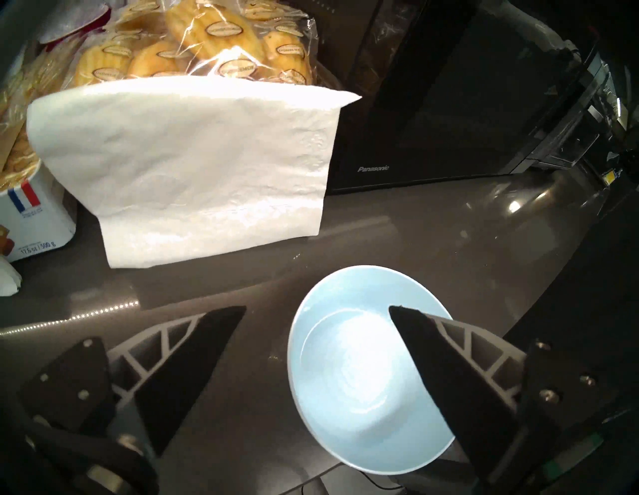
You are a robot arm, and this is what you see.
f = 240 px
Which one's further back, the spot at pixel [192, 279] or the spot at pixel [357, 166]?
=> spot at pixel [357, 166]
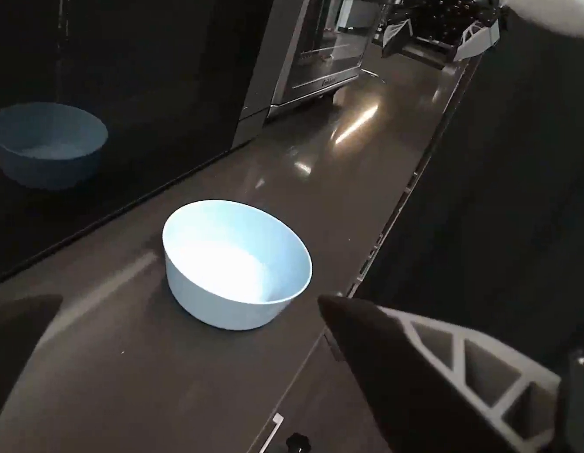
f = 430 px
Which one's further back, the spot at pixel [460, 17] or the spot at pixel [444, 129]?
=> spot at pixel [444, 129]
